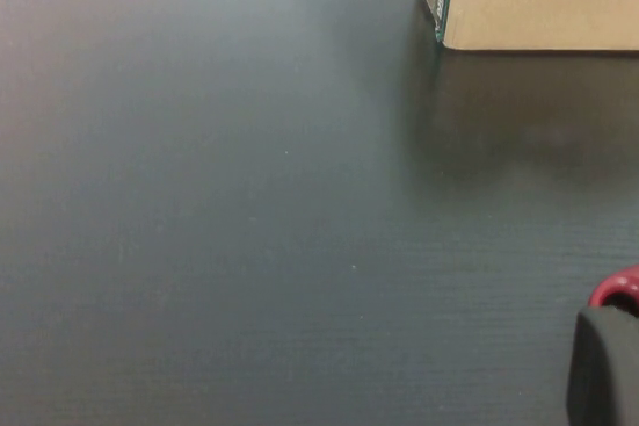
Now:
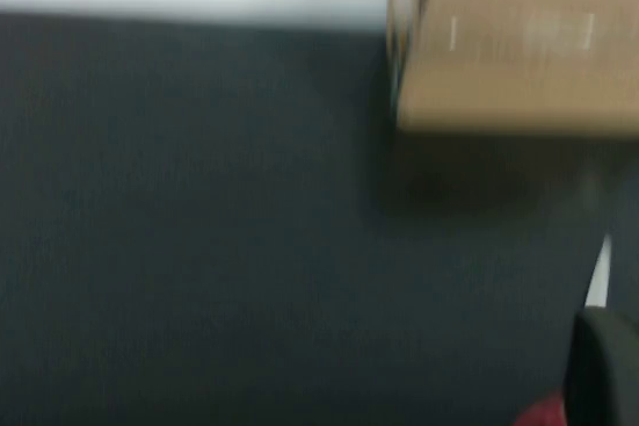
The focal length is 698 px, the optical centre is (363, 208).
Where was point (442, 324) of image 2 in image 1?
[492, 195]
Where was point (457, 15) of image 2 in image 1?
out of view
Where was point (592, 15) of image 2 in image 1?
out of view
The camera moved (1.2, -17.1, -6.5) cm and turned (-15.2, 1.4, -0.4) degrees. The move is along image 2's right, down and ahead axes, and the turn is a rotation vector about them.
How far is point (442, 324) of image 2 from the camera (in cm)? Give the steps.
Match in image 1: (492, 195)
Lens distortion: small
Corrected for the turn = (492, 195) rotated by (15.2, -1.4, 0.4) degrees = (480, 6)
Shift in y = 6 − 324 = -318 px
Pixels from centre = 6 − 208 = -202 px
Depth = (focal length × move down − pixels from centre × move ahead) / shift = (698 × (-17.1) − (-202) × (-6.5)) / (-318) = (-11935.8 − 1313) / (-318) = -13248.8 / (-318) = 41.7 cm
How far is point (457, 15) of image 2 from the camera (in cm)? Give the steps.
Match in image 1: out of view, so can't triangulate
Depth ≈ 42.6 cm
